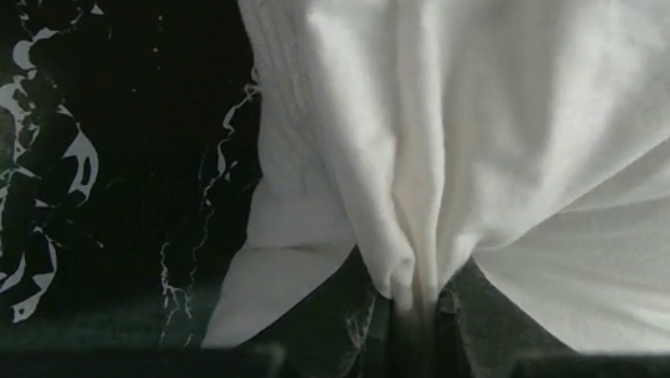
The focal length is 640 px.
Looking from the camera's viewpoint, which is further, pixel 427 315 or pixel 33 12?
pixel 33 12

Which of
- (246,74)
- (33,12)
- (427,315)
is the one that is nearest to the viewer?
(427,315)

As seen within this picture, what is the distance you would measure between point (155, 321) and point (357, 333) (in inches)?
9.12

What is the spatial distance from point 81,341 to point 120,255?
0.040 meters

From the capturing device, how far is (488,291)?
3.81 inches

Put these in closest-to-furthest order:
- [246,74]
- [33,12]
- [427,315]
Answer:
[427,315]
[33,12]
[246,74]

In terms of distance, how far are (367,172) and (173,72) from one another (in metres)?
0.174

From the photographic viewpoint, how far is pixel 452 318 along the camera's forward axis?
0.287ft

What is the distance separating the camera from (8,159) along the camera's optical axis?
0.791ft

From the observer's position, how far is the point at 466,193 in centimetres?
11.2

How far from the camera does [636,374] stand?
0.031 meters

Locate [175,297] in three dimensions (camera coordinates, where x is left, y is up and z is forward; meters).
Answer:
(0.069, -0.048, 0.298)

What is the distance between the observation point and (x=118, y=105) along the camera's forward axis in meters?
0.253

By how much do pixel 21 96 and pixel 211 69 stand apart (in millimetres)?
68

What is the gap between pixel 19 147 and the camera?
0.792 feet

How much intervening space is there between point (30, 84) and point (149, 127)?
0.044m

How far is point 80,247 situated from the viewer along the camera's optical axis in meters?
0.267

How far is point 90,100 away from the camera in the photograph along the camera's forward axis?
0.812 feet

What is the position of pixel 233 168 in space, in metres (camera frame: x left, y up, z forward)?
(0.043, 0.009, 0.288)

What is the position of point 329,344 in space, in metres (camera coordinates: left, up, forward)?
(0.000, -0.019, 0.079)

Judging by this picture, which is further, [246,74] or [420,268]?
[246,74]

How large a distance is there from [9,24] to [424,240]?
0.182 meters
